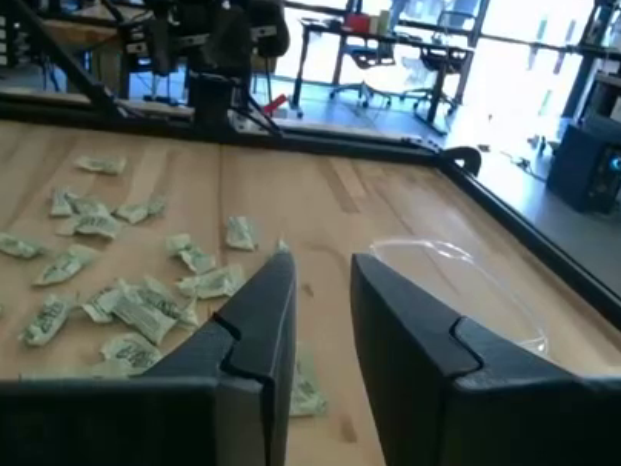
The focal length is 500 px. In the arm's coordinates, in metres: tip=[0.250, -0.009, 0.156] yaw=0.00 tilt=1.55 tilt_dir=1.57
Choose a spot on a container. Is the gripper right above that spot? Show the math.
Container: at (431, 262)
Where the gripper would land: below the image
Offset right in the image ≈ 0.156 m
Offset up in the image ≈ 0.347 m
Image right, in the arm's axes = (cos(yaw), sin(yaw)) = (cos(0.00), sin(0.00)) = (1.000, 0.000)
Image up, in the arm's axes = (-sin(yaw), cos(yaw)) = (0.000, 1.000)
Move = offset right * image right + offset up * image up = 0.156 * (1.000, 0.000) + 0.347 * (0.000, 1.000) = (0.156, 0.347) m
New position = tip + move = (0.250, -0.009) + (0.156, 0.347) = (0.406, 0.338) m
Distance to move = sqrt(0.156^2 + 0.347^2) = 0.380 m
Lined up (within 0.02 m)? 0.380 >= 0.02, so no
